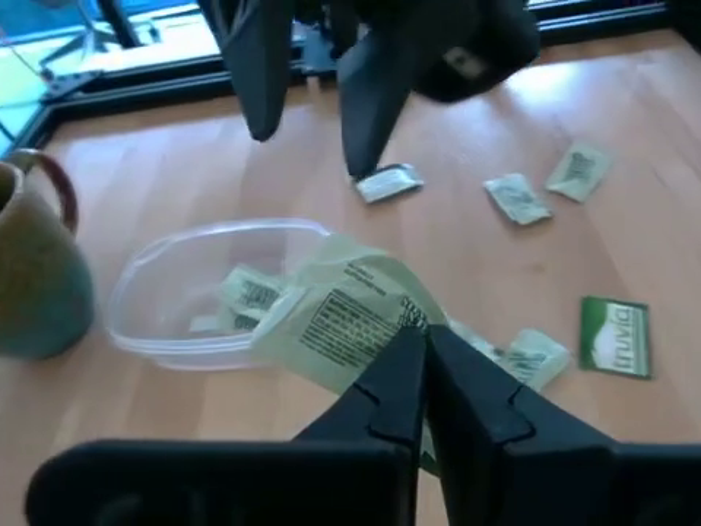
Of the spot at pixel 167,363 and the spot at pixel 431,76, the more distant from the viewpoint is the spot at pixel 167,363.
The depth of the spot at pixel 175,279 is 36.0 cm.
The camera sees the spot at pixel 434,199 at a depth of 38.7 cm.
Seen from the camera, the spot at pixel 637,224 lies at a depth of 33.3 cm.
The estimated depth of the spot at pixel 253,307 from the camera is 32.3 cm.
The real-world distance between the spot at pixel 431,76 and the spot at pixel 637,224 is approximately 21.1 cm.
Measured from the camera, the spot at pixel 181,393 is 30.9 cm away.
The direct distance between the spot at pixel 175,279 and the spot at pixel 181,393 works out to 9.0 cm.
